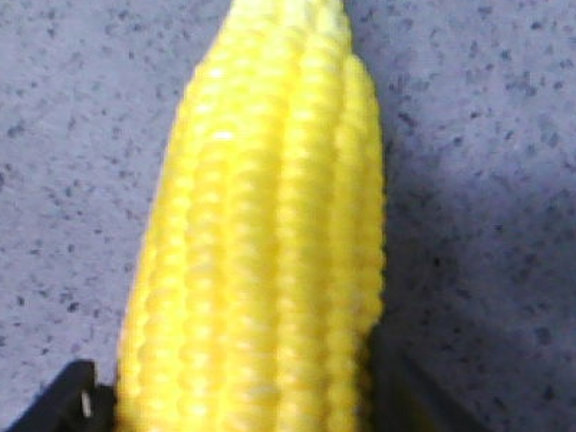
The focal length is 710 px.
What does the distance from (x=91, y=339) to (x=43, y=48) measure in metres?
0.078

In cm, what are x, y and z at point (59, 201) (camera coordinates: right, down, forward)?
(-5.6, -0.4, 16.9)

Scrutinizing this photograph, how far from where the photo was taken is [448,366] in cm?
15.4

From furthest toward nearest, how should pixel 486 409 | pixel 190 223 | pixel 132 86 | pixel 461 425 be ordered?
pixel 132 86, pixel 486 409, pixel 190 223, pixel 461 425

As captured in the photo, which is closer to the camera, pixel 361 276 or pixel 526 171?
pixel 361 276

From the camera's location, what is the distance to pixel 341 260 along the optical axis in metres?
0.113

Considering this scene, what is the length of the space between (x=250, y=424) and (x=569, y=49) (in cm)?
12.3

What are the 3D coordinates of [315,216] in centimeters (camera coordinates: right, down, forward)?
(0.4, 0.0, 11.3)

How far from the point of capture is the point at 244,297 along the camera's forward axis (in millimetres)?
103

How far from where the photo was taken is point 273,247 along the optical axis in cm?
10.8

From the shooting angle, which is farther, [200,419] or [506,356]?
[506,356]

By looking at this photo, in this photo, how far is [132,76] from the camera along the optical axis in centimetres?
17.7

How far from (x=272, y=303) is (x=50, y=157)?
0.093 meters

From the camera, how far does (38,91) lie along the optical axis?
0.583ft

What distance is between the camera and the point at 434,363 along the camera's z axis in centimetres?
15.5

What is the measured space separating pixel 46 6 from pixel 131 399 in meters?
0.124

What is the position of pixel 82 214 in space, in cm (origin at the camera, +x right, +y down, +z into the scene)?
(-5.0, 0.0, 16.8)

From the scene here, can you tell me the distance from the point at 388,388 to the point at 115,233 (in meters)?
0.087

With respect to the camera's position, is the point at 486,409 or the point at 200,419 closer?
the point at 200,419

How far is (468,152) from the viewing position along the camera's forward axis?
0.547ft

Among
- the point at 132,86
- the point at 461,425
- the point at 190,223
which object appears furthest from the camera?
the point at 132,86

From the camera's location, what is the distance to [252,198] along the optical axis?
110mm

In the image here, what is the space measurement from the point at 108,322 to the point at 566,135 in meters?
0.112
